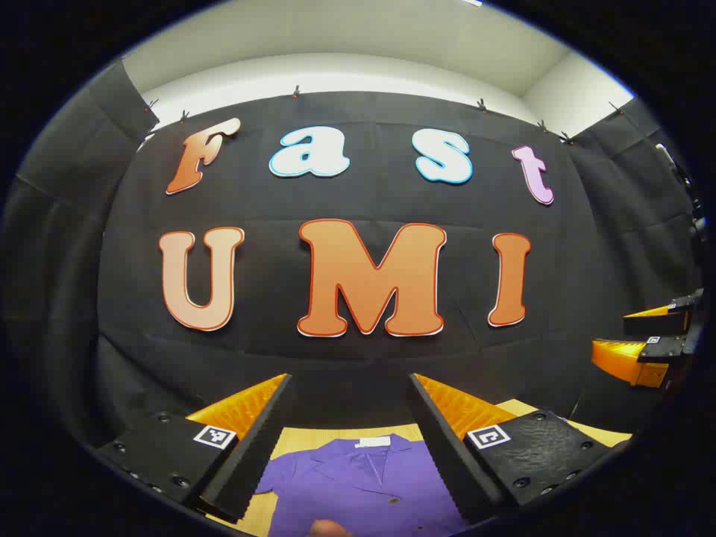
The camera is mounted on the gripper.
pixel (534, 164) or pixel (177, 308) in front	pixel (177, 308)
spatial distance pixel (534, 164) to pixel (466, 339)	535 millimetres
depth at pixel (371, 322)	403 millimetres
d(pixel (371, 322), pixel (523, 286))	354 millimetres
measured depth of pixel (523, 286)	437 millimetres
